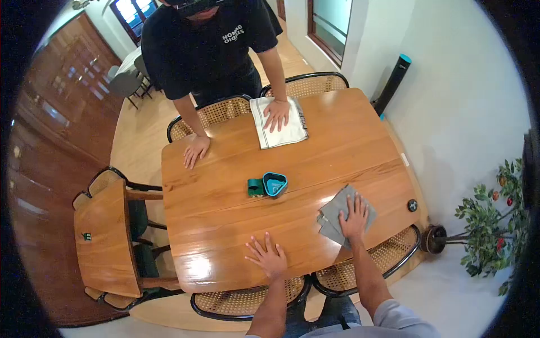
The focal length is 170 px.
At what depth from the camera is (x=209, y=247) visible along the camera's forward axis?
2.135 feet

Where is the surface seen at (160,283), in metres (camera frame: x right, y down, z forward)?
(-0.826, 0.832, 0.897)

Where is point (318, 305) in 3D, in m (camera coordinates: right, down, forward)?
(0.410, 1.138, 1.123)

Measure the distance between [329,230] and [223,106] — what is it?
0.79 meters

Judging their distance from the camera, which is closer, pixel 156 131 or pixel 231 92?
pixel 231 92

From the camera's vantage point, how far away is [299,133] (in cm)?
75.3

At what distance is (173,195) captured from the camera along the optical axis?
2.417 ft

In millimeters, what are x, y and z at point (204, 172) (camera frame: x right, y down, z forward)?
(-301, 0, 752)

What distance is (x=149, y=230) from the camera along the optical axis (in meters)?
1.35

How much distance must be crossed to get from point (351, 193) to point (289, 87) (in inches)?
24.49

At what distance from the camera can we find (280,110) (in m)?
0.79

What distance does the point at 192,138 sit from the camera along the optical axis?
81.6cm

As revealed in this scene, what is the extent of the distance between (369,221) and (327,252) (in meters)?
0.21

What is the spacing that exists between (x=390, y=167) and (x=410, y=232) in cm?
32.4

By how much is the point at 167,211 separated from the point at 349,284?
2.849 feet

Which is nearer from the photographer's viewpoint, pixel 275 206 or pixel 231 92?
pixel 275 206

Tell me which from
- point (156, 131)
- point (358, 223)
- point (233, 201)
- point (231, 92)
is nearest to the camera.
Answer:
point (358, 223)

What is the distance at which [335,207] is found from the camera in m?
0.64

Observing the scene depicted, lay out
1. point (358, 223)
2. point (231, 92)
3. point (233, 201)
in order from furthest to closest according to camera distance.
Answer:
1. point (231, 92)
2. point (233, 201)
3. point (358, 223)

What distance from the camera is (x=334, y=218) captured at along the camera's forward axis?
0.62 m

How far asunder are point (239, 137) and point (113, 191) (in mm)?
903

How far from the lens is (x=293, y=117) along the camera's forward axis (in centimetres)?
78.5

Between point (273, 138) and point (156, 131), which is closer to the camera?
point (273, 138)
